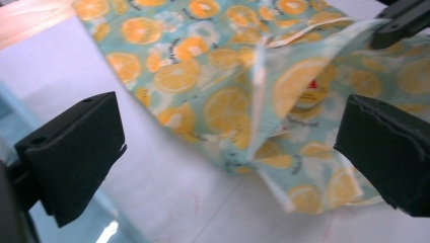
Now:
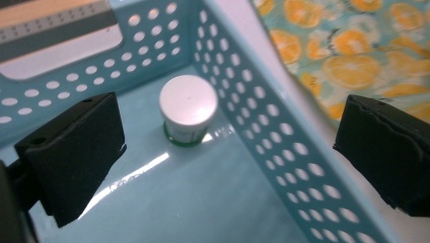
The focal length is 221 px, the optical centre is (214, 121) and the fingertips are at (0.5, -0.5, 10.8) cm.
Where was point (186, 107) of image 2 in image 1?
out of view
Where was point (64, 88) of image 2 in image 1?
out of view
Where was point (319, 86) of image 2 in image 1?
[150, 97]
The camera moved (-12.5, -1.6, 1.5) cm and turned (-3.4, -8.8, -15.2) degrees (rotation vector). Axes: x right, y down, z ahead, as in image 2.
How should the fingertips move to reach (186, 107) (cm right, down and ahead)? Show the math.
Same point in image 1: out of view, so can't triangulate
Depth by eye ≈ 15.2 cm
Right of the camera = (x - centre x) * depth / focal length = (186 - 214) * 15.2 / 221 = -1.9 cm
Down from the camera = (y - centre y) * depth / focal length = (107 - 121) * 15.2 / 221 = -1.0 cm
From the fingertips = (right, down, depth) - fingertips = (-1.9, -1.0, 15.2) - (0.5, -0.5, 10.8) = (-2.4, -0.5, 4.4) cm
If I closed now, would that point be between the fingertips? no
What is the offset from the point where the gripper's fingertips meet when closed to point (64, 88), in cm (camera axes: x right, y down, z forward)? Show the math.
Same point in image 1: out of view, so can't triangulate
Depth by eye ≈ 17.7 cm
Right of the camera ≈ -12.2 cm
Down from the camera ≈ -2.7 cm
From the fingertips = (right, down, depth) - fingertips = (-12.2, -2.7, 17.7) - (0.5, -0.5, 10.8) = (-12.7, -2.2, 6.9) cm
If I closed now, would that point be between the fingertips? no
